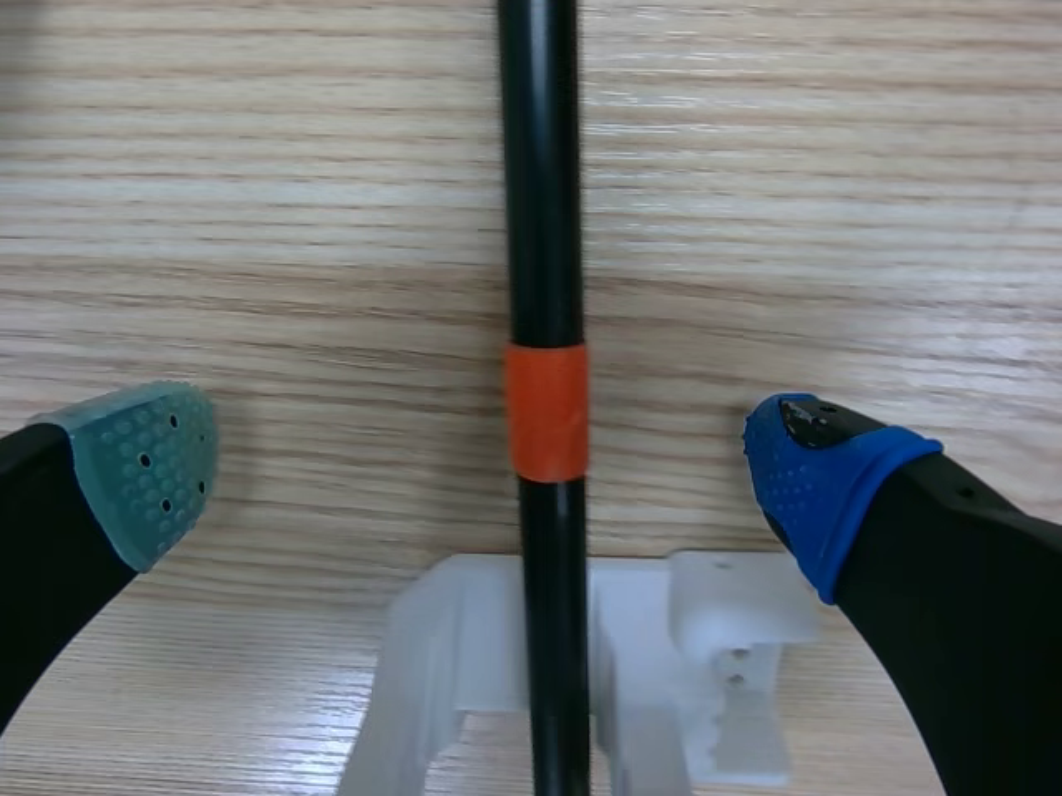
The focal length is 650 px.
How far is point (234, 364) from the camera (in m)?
0.129
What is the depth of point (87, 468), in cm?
8.5
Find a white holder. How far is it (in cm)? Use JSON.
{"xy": [639, 664], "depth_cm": 12.3}
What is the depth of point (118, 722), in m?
0.172
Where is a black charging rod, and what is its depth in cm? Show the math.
Pixel: (543, 249)
Edges: (507, 398), (588, 397)
Span in the image = √((588 − 507)² + (398 − 397)²) = 81 px
Real span ≈ 1.2 cm
Depth = focal length × real span / span in the image = 650 × 1.2 / 81 = 9.6 cm
